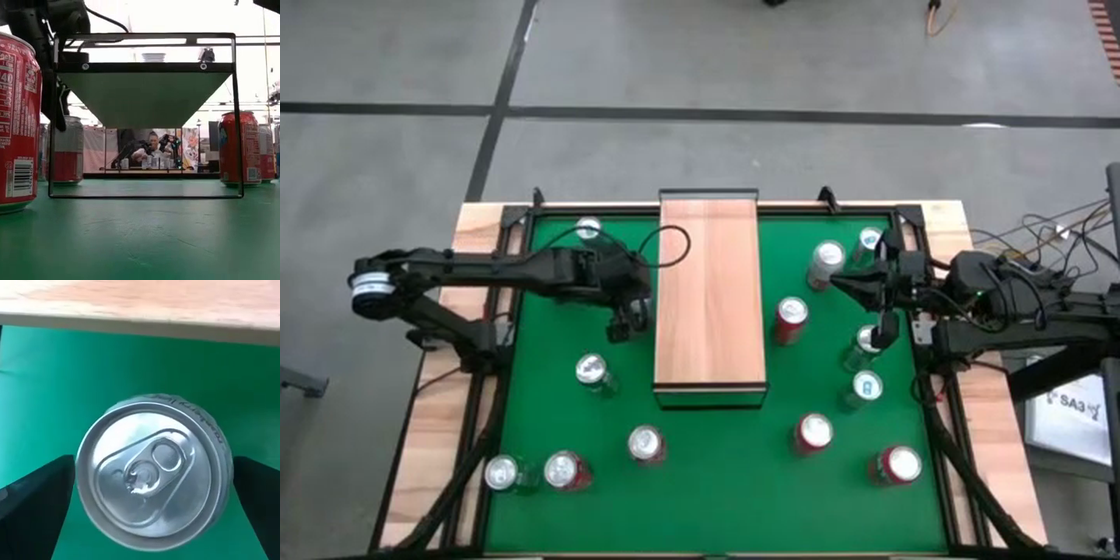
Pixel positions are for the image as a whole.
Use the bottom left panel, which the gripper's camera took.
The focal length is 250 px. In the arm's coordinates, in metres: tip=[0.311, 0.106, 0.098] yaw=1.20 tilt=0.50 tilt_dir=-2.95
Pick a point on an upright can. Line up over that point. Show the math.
Upright can: at (152, 473)
Spot straight below the gripper: (154, 466)
Error right in the image ≈ 0.004 m
Error up in the image ≈ 0.001 m
Image right, in the arm's axes = (cos(yaw), sin(yaw)) = (cos(1.20), sin(1.20)) = (0.362, 0.932)
Image up, in the arm's axes = (-sin(yaw), cos(yaw)) = (-0.932, 0.362)
Move = error right × image right + error up × image up = 0.004 × (0.362, 0.932) + 0.001 × (-0.932, 0.362) = (0.001, 0.004) m
Goal = tip + move = (0.311, 0.106) + (0.001, 0.004) = (0.312, 0.110) m
Length of the move = √(0.001² + 0.004²) = 0.004 m
Already lined up (within 0.02 m)? 0.004 < 0.02, so yes
